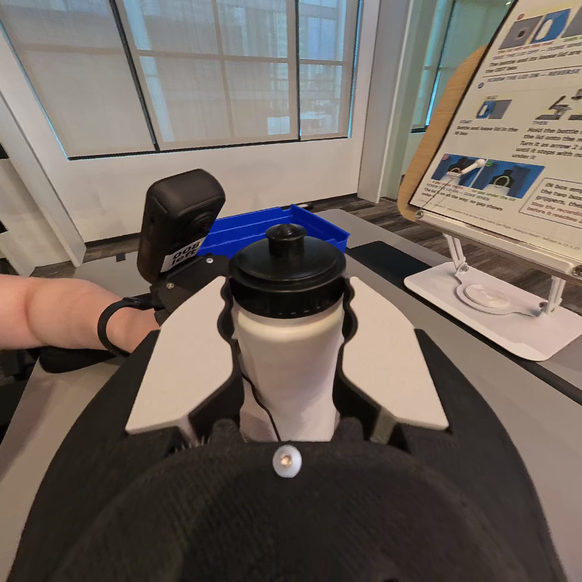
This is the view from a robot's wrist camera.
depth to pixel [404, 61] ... 2.68 m
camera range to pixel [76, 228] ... 2.28 m
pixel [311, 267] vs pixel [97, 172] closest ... pixel [311, 267]
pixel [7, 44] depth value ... 1.65 m
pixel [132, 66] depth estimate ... 2.00 m
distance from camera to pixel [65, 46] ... 1.79 m
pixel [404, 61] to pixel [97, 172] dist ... 3.35 m
